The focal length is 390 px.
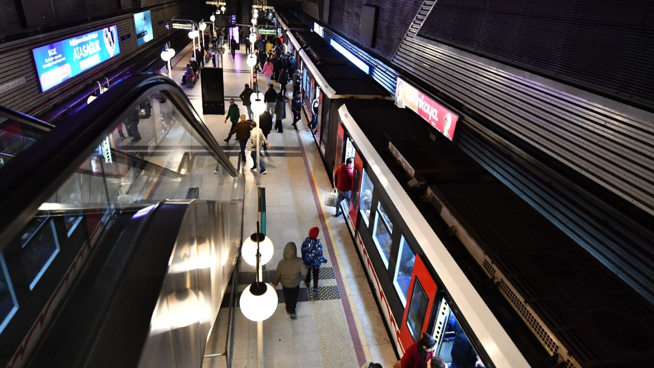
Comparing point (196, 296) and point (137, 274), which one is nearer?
point (137, 274)

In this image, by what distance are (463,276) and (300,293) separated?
138 inches

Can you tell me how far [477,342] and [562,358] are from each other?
2.66 ft

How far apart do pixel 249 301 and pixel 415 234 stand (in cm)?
195

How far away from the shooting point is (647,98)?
136 inches

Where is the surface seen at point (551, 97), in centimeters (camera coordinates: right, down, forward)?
(270, -105, 457)

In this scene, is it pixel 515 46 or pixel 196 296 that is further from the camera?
pixel 515 46

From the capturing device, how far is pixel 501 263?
10.1ft

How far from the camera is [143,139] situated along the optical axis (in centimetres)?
846

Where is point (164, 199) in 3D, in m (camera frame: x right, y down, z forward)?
(-1.25, 0.12, 3.03)

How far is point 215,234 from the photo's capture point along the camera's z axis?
13.1 ft

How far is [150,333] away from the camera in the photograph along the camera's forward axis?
1.70m

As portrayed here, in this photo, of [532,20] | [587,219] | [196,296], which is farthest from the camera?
[532,20]

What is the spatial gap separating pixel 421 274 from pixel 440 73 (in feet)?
15.3

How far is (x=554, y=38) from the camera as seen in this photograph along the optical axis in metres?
4.65

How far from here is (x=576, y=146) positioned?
4183 mm

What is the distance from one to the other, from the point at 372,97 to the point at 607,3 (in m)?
5.52

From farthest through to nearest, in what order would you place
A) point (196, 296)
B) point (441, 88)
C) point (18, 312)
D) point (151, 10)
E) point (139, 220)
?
point (151, 10) → point (441, 88) → point (196, 296) → point (139, 220) → point (18, 312)

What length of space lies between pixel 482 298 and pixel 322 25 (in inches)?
788

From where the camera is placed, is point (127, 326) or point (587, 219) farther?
point (587, 219)

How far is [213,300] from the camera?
13.5 ft

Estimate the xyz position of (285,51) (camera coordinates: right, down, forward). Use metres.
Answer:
(-2.64, -8.49, 24.64)

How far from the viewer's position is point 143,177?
3757 millimetres
